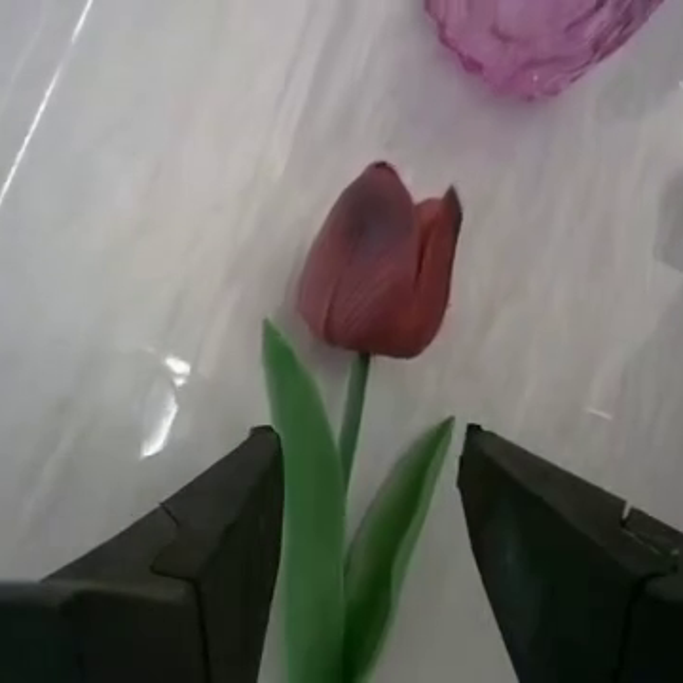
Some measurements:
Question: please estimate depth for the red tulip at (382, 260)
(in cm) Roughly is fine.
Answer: 14

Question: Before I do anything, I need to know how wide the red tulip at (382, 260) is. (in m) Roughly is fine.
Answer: 0.03

